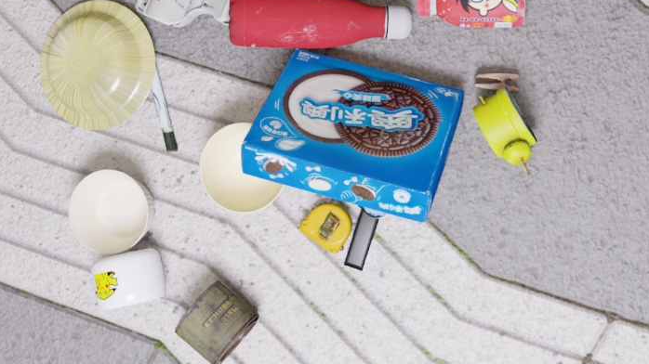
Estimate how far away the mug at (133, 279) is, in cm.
116.5
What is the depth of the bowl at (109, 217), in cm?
118.0
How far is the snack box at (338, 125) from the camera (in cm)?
107.0
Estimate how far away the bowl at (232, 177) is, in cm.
114.2
